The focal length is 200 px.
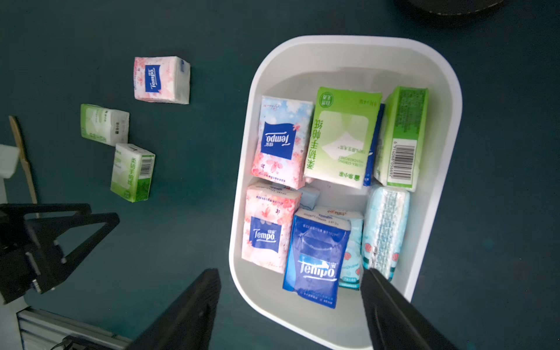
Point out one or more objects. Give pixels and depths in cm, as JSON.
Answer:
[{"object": "white box", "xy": [439, 76], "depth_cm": 14.1}]

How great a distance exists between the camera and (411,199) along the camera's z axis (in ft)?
0.541

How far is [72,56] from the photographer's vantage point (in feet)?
1.185

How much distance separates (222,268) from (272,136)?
0.208 m

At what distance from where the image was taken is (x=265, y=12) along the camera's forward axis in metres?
0.243

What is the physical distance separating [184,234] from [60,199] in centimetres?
32.1

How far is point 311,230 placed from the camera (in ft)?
0.595

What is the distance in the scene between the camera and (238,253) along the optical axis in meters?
0.207

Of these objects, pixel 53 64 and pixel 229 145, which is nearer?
pixel 229 145

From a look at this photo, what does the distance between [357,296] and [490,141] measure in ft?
0.631

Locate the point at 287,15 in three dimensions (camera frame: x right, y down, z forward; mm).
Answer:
(5, -175, 235)

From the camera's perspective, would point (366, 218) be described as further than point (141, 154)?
No

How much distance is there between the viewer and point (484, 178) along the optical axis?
7.34 inches

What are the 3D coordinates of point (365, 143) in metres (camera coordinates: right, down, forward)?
(0.068, -0.022, 0.161)

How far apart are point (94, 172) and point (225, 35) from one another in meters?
0.341

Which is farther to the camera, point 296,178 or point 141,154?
point 141,154

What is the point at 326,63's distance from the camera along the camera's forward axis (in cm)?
18.6

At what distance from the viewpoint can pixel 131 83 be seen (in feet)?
1.051
